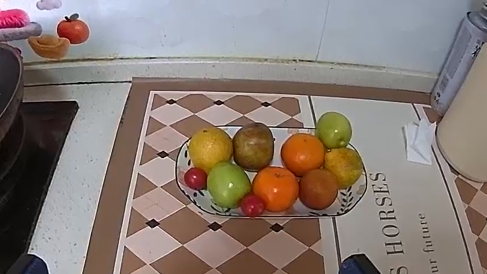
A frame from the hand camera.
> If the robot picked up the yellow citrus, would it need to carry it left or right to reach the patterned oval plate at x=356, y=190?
right
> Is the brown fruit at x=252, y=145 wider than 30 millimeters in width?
yep
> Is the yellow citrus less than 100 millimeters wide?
yep
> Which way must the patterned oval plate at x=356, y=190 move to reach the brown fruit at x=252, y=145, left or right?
left
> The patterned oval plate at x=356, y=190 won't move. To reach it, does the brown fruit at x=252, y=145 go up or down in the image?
down
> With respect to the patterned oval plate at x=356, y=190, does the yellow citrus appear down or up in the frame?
up
